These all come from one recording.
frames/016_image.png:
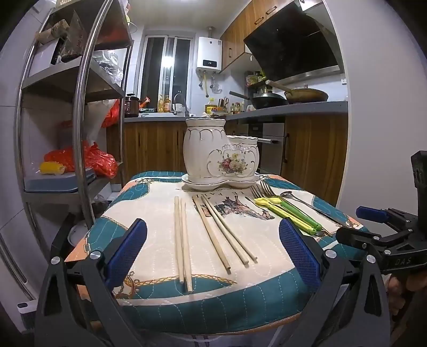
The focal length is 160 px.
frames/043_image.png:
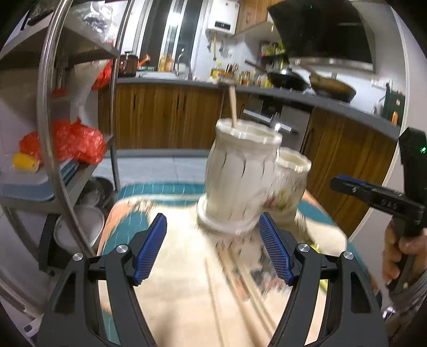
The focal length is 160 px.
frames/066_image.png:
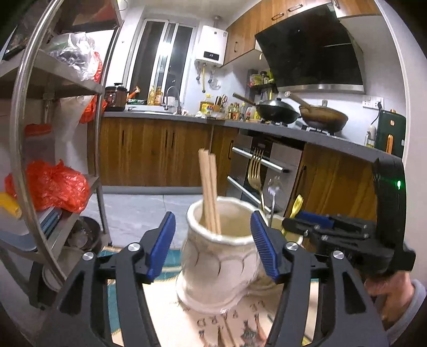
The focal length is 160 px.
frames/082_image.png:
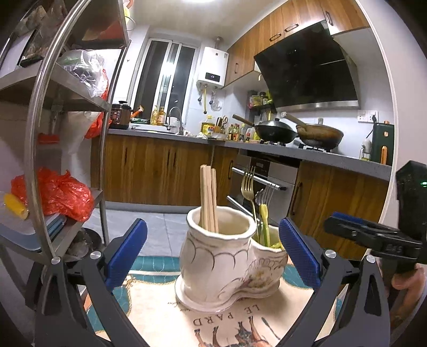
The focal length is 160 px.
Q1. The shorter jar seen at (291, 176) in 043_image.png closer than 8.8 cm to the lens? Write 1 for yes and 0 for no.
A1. 0

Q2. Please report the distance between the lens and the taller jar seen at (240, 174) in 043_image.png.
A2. I'd estimate 18.1 cm.

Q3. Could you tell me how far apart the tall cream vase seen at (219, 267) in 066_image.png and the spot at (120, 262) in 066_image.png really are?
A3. About 10.1 cm.

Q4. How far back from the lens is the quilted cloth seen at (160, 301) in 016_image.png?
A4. The quilted cloth seen at (160, 301) in 016_image.png sits about 10.2 cm away.

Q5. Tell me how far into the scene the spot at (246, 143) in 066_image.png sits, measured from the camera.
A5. Estimated at 102.2 cm.

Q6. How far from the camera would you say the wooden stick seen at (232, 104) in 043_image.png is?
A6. Close to 21.7 cm.

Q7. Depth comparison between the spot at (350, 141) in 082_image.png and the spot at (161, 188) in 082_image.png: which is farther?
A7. The spot at (161, 188) in 082_image.png, it's more distant.

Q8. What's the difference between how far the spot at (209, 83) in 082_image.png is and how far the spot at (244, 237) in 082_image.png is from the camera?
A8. 174.1 cm farther.

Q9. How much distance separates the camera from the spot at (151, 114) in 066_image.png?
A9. 129.8 cm, roughly.

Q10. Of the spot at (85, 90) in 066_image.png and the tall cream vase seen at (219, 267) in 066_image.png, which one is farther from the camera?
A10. The spot at (85, 90) in 066_image.png is more distant.

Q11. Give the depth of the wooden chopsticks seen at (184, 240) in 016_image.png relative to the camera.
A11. Looks like 18.0 cm.

